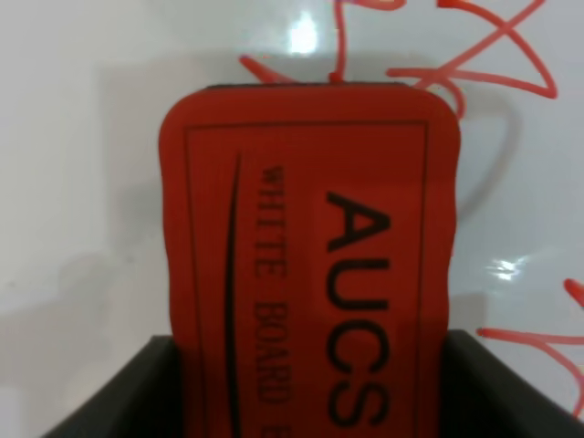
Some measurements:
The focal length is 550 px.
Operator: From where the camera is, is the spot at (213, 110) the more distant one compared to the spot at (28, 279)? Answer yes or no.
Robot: no
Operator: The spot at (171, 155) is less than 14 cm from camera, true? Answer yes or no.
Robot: yes
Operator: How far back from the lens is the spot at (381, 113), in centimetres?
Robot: It's roughly 10.2 cm from the lens.
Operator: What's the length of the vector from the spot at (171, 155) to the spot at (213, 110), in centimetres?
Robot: Estimated: 1.1 cm.
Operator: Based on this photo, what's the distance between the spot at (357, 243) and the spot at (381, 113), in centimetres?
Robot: Estimated: 2.5 cm.
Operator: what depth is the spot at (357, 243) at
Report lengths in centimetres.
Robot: It's about 10.6 cm away.
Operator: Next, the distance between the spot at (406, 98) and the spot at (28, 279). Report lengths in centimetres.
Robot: Somewhere around 13.7 cm.
